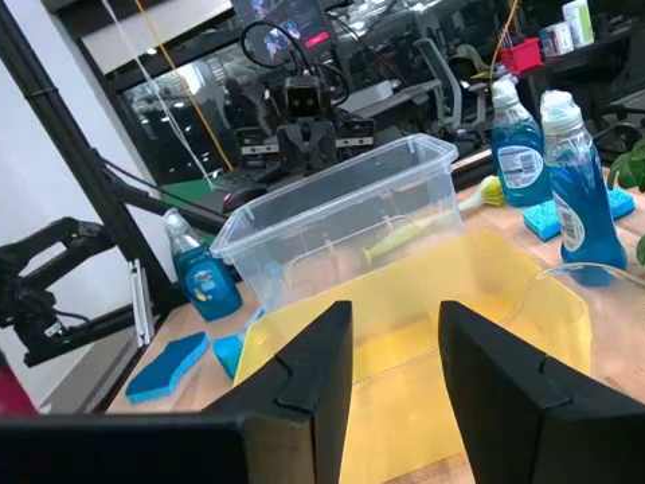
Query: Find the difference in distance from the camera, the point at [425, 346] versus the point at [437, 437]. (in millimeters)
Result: Approximately 102mm.
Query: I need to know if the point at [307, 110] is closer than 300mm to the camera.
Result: No.
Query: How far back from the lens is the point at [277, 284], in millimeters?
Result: Approximately 438mm.
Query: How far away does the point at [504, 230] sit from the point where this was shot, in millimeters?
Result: Approximately 519mm.
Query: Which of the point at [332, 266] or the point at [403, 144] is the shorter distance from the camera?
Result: The point at [332, 266].
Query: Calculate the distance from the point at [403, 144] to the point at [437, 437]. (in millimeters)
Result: Approximately 380mm.
